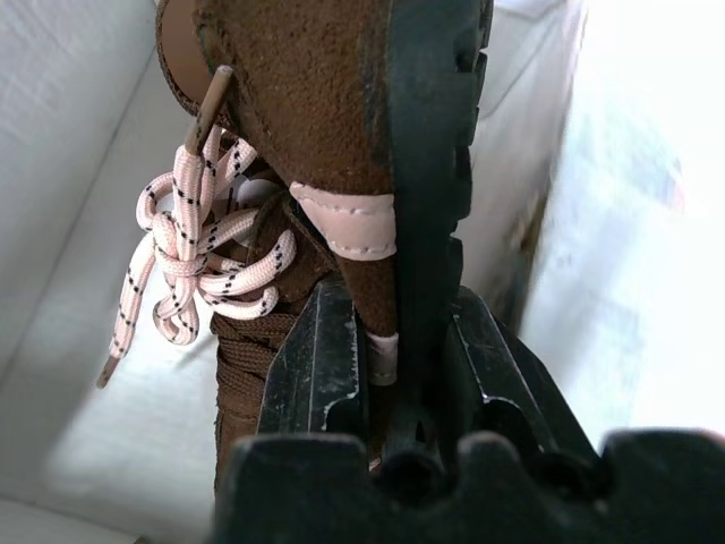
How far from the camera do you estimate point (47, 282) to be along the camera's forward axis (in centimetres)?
18.4

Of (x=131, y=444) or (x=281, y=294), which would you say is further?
(x=131, y=444)

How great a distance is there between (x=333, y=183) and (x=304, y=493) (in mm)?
39

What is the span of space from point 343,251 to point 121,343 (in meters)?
0.130

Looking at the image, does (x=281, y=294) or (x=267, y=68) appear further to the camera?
(x=281, y=294)

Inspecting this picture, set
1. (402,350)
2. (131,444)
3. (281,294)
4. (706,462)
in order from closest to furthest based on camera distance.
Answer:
1. (706,462)
2. (402,350)
3. (281,294)
4. (131,444)

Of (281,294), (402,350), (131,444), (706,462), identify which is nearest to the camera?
(706,462)

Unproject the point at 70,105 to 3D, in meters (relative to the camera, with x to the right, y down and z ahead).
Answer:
(-0.116, -0.066, 0.179)

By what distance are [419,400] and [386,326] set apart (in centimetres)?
1.9

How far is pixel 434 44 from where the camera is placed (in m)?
0.057

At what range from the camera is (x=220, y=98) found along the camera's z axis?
0.236 feet

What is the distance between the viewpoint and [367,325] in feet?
0.234

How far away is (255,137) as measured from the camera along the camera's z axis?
0.231ft

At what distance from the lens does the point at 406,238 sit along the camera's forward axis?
6.4 centimetres

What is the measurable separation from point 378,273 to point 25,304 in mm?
179

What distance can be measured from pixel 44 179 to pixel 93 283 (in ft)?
0.149

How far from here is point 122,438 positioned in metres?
0.177

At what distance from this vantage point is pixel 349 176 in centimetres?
6.2

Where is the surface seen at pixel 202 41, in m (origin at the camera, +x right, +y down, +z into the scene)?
(-0.024, -0.036, 0.069)

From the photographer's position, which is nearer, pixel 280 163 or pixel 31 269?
pixel 280 163

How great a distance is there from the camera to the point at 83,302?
185 millimetres

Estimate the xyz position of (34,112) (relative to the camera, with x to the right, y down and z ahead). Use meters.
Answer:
(-0.128, -0.062, 0.174)

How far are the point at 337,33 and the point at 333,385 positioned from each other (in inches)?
1.80
